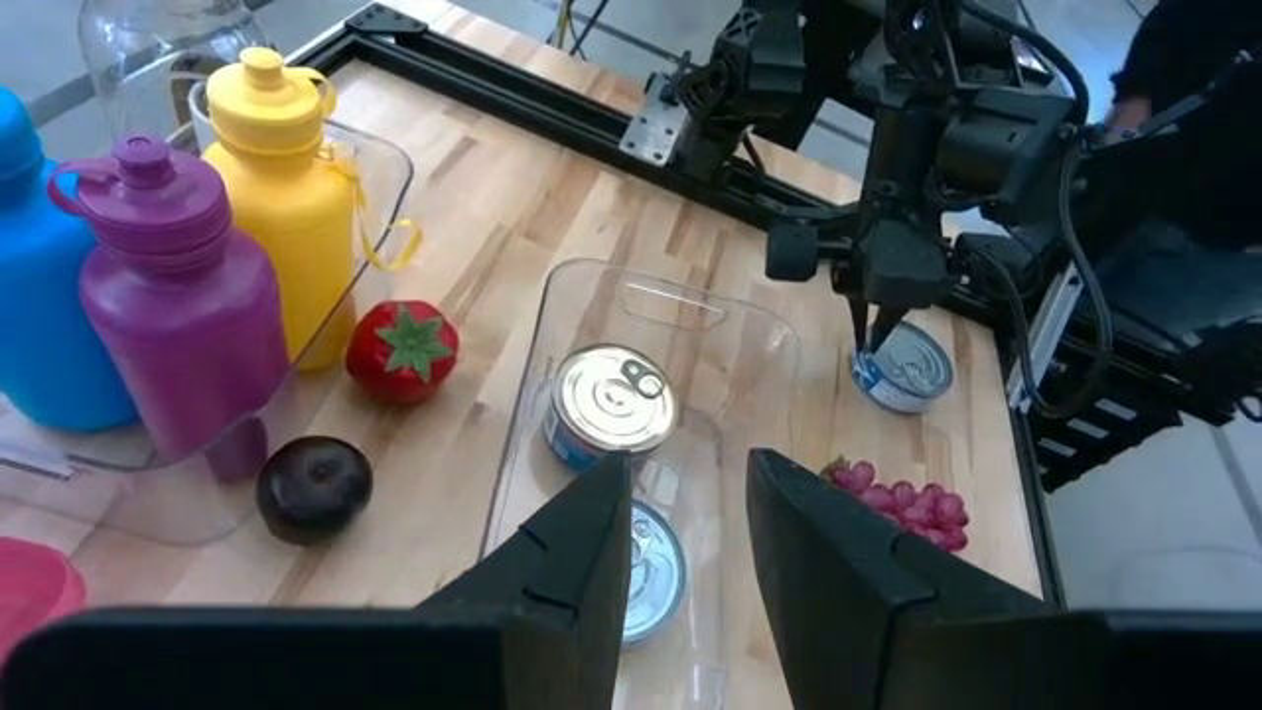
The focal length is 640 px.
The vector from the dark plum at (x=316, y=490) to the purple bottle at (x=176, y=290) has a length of 11.7 centimetres.
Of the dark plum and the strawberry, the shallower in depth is the dark plum.
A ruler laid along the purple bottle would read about 13.4 centimetres.
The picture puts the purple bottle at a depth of 26.0 centimetres.
